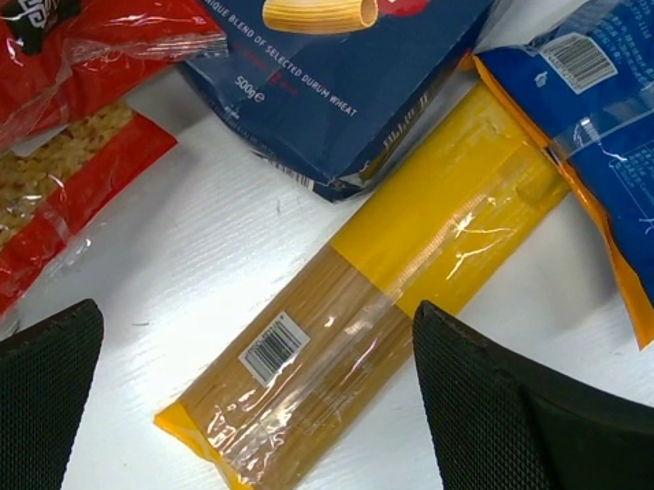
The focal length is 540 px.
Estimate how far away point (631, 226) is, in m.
0.259
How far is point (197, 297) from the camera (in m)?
0.345
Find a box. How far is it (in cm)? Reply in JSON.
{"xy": [349, 14], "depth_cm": 27.7}
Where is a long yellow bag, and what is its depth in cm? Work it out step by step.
Position in the image: (304, 370)
Edge pixels: (217, 465), (529, 144)
Span in the image = √((529 - 217)² + (465 - 144)²) = 448 px
Real span ≈ 25.0 cm
Distance from the camera = focal length · real span / span in the image = 540 · 25.0 / 448 = 30.1 cm
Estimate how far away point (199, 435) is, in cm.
31.1
